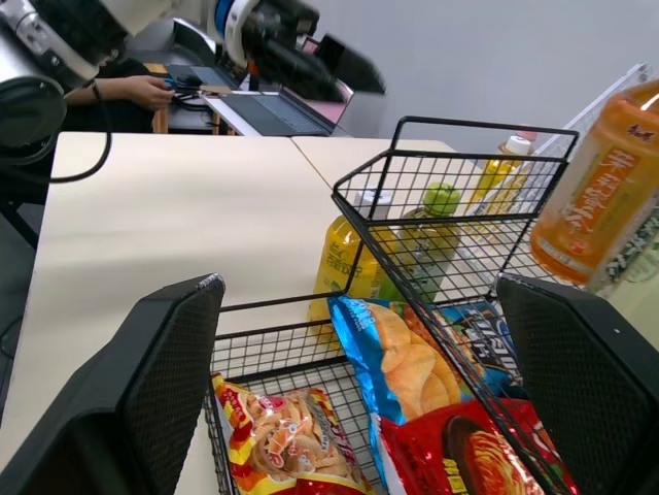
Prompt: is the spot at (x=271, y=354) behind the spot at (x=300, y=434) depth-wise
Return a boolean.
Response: True

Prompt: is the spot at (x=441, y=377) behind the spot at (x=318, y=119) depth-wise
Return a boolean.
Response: False

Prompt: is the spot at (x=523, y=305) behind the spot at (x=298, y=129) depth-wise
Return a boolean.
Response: False

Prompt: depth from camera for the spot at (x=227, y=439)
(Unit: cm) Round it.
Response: 25 centimeters.

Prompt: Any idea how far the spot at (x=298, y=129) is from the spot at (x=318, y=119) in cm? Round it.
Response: 12 centimeters.

